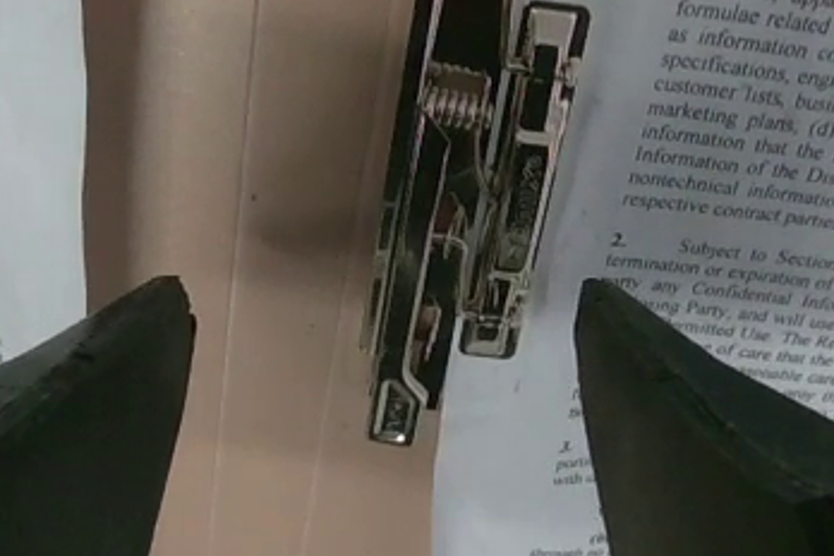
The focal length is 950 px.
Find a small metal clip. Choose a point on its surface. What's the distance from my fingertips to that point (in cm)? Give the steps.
Where the fingertips would meet: pixel (380, 304), depth ≈ 14.9 cm
Small metal clip: pixel (487, 82), depth ≈ 15.3 cm
Forward = object depth - fingertip depth = 15.3 - 14.9 = 0.4 cm
Right of the fingertips ≈ 1.7 cm
Down from the fingertips ≈ -3.5 cm
Distance = √(forward² + right² + down²) = √(0.4² + 1.7² + (-3.5)²) = 3.9 cm
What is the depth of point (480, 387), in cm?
18.5
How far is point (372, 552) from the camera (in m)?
0.209
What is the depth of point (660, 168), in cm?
16.2
